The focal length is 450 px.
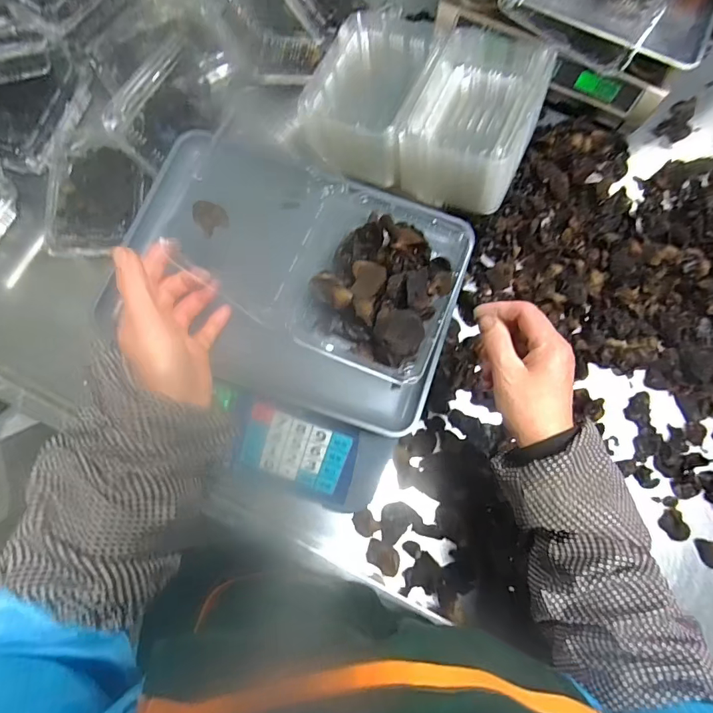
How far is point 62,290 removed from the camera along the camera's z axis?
2.067ft

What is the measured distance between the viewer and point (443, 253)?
44.7 centimetres

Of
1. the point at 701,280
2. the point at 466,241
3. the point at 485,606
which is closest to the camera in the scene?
the point at 466,241

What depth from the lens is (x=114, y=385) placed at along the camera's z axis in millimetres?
283

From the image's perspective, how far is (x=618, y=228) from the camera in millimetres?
588

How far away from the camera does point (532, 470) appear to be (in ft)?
1.11

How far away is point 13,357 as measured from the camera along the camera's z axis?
62.4 centimetres

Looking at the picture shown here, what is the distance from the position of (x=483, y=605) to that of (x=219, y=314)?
1.418ft

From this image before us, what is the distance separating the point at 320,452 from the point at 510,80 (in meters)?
0.49

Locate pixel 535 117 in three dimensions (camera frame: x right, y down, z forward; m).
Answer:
(0.217, -0.291, 0.542)

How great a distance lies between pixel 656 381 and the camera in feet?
1.88

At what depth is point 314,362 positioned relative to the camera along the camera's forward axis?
0.46 meters

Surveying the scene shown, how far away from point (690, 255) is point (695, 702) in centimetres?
49.3

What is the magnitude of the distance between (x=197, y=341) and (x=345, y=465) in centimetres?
20.3

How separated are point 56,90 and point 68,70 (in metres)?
0.03

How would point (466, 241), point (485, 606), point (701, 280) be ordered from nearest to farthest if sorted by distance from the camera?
1. point (466, 241)
2. point (485, 606)
3. point (701, 280)

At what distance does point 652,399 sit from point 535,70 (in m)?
0.42

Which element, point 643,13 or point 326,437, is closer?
point 326,437

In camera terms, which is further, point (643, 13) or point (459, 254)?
point (643, 13)

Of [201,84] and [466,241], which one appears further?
[201,84]

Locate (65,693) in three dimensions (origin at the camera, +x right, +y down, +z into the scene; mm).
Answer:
(-152, 176, 233)

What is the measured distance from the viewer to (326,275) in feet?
1.37

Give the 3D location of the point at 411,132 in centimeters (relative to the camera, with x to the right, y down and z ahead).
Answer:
(6.3, -25.7, 51.1)
